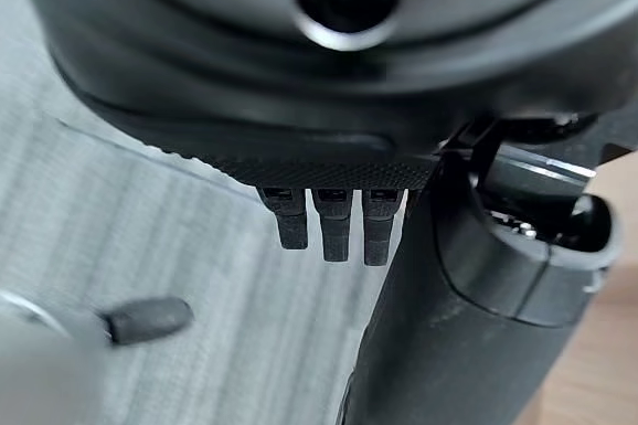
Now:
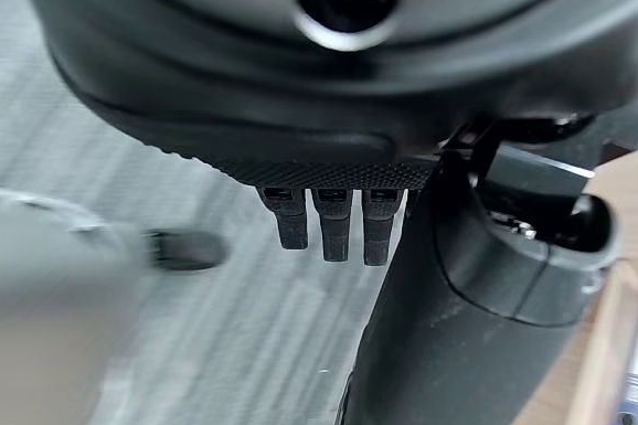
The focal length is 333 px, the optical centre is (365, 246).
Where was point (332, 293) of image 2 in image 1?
hidden
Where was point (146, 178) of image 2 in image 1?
[211, 268]
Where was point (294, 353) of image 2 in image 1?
hidden
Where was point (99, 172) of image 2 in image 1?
[172, 275]
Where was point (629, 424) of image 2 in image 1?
out of view
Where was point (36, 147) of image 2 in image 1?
[116, 268]
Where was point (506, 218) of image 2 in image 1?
on the gripper
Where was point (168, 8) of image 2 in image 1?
on the gripper
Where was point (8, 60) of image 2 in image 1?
[72, 198]
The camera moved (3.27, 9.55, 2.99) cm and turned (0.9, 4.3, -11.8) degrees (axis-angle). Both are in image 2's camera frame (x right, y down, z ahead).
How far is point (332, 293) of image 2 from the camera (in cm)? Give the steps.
Match in image 1: hidden, so can't triangulate
Depth by eye ≈ 73.7 cm
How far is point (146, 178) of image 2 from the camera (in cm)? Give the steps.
Match in image 1: (211, 268)
Lens distortion: small
Without the rotation = (211, 268) rotated by (-0.9, -4.3, 11.8) degrees = (178, 238)
Parallax in y = 238 - 178 = 60 px
Pixels from centre = 238 - 246 = -8 px
Depth = (focal length × move down - pixels from centre × move ahead) / parallax = (333 × 9.55 - (-8) × 2.99) / 60 = (3180.15 - (-23.92)) / 60 = 3204.07 / 60 = 53.4 cm
